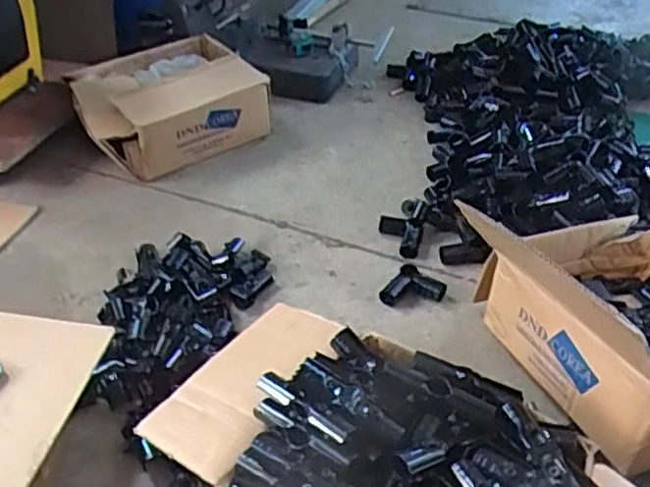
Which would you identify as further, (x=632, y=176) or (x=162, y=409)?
(x=632, y=176)

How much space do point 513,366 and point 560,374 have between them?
4.60 inches

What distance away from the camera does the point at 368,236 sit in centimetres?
123.1

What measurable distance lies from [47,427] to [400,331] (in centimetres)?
52.8

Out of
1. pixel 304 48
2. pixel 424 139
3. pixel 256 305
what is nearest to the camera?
pixel 256 305

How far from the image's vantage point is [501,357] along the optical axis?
3.390ft

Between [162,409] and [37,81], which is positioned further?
[37,81]

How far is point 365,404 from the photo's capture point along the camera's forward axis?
2.401 ft

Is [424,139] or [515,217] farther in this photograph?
[424,139]

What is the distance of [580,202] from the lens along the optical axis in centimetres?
111.8

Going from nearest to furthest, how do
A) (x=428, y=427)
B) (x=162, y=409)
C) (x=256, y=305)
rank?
(x=428, y=427) → (x=162, y=409) → (x=256, y=305)

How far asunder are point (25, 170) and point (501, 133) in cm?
97.0

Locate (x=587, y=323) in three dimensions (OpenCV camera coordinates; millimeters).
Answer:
(314, 96, 813)

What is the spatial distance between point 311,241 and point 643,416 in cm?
64.2

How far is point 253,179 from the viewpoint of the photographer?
1365 millimetres

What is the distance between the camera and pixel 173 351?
0.972 meters

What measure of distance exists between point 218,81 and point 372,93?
1.407 ft

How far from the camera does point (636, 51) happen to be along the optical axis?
1668 mm

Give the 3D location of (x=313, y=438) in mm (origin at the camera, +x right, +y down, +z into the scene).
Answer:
(-12, 203, 707)

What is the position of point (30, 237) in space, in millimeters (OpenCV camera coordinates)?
(-547, -12, 1264)

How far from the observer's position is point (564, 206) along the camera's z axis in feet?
3.705

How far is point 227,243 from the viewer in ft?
3.934

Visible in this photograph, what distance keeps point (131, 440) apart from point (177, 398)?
0.414 ft
